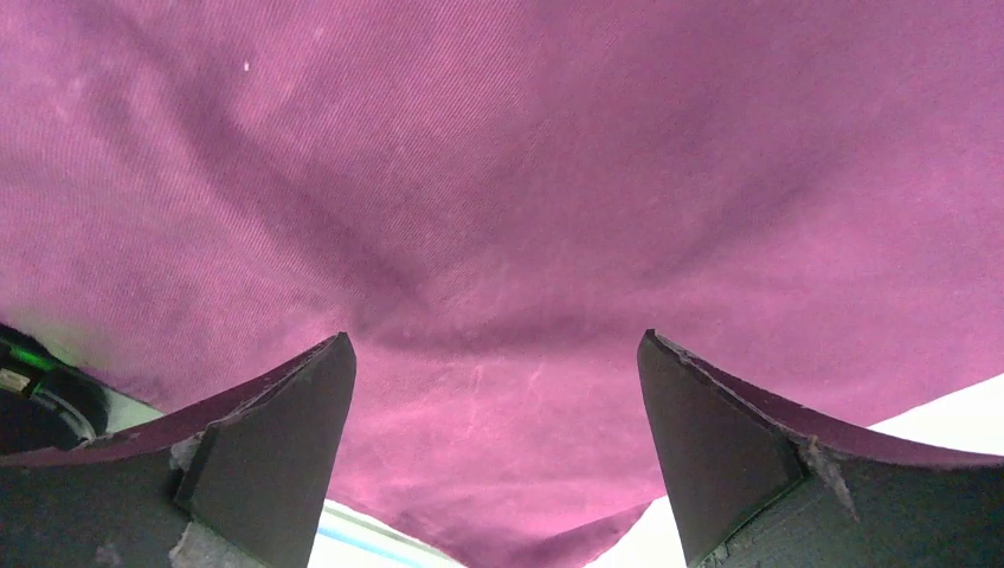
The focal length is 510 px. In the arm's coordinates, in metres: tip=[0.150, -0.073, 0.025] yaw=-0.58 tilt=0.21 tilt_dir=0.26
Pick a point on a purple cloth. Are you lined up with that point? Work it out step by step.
Purple cloth: at (489, 184)
Where the gripper would land: (486, 298)
Error right in the image ≈ 0.002 m
Error up in the image ≈ 0.042 m
Image right, in the arm's axes = (cos(yaw), sin(yaw)) = (cos(-0.58), sin(-0.58)) = (0.836, -0.548)
Image up, in the arm's axes = (-sin(yaw), cos(yaw)) = (0.548, 0.836)
Move = error right * image right + error up * image up = 0.002 * (0.836, -0.548) + 0.042 * (0.548, 0.836) = (0.025, 0.034) m
New position = tip + move = (0.150, -0.073) + (0.025, 0.034) = (0.175, -0.039) m
Length of the move = sqrt(0.025^2 + 0.034^2) = 0.042 m
Lined up (within 0.02 m)? 0.042 >= 0.02, so no
